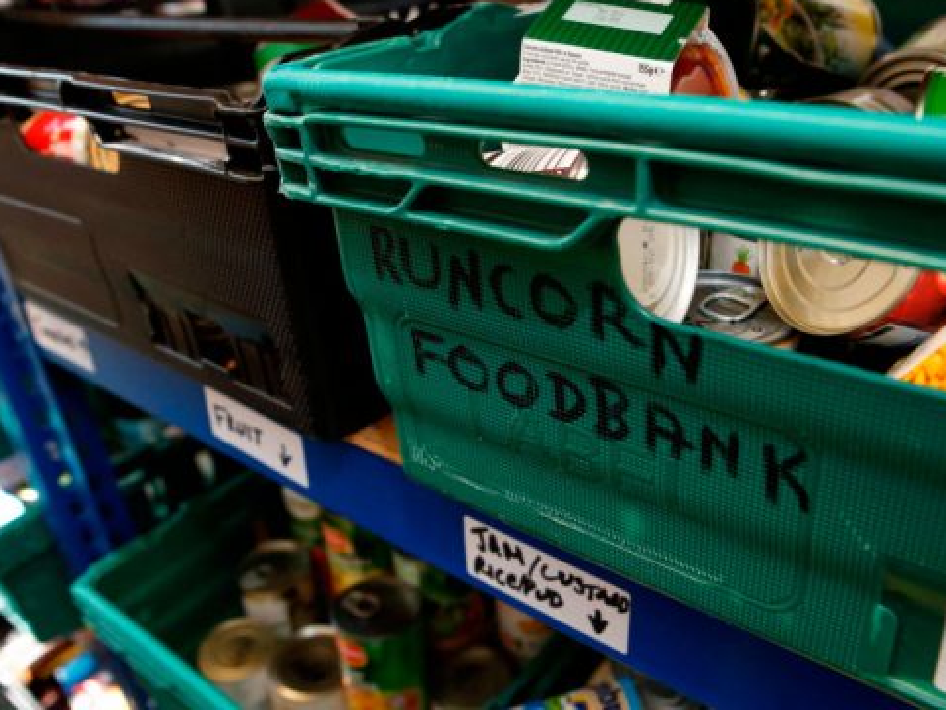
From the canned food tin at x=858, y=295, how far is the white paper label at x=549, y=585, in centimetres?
20.5
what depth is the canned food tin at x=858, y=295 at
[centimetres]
47.1
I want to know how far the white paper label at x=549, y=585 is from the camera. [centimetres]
53.2
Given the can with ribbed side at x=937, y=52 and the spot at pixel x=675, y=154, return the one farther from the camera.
can with ribbed side at x=937, y=52
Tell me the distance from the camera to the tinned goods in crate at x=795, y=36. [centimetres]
71.0
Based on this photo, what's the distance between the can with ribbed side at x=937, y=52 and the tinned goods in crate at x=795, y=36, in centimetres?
9.3
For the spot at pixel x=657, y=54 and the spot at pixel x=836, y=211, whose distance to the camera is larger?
spot at pixel x=657, y=54
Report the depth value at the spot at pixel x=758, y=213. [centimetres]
37.4
